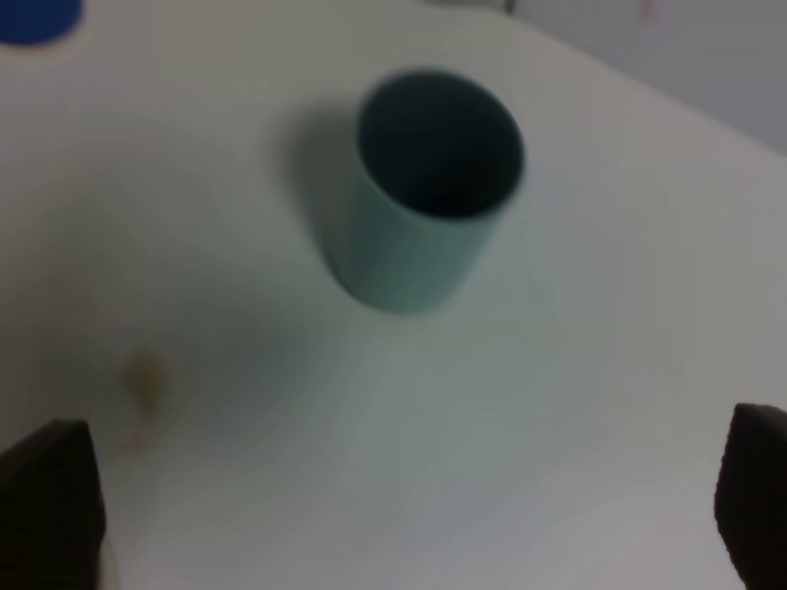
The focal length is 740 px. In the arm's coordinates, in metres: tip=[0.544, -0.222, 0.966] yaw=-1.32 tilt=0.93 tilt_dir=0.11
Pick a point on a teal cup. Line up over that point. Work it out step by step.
Teal cup: at (424, 198)
Where the gripper would land: below the picture
Error right in the picture ≈ 0.041 m
Error up in the picture ≈ 0.180 m
Picture right, in the arm's axes = (cos(yaw), sin(yaw)) = (cos(-1.32), sin(-1.32)) = (0.248, -0.969)
Picture up, in the arm's axes = (-sin(yaw), cos(yaw)) = (0.969, 0.248)
Move = error right * picture right + error up * picture up = 0.041 * (0.248, -0.969) + 0.180 * (0.969, 0.248) = (0.185, 0.005) m
Target = tip + move = (0.544, -0.222) + (0.185, 0.005) = (0.729, -0.217) m
Length of the move = sqrt(0.185^2 + 0.005^2) = 0.185 m
Lined up before moving (within 0.02 m)? 0.185 >= 0.02, so no
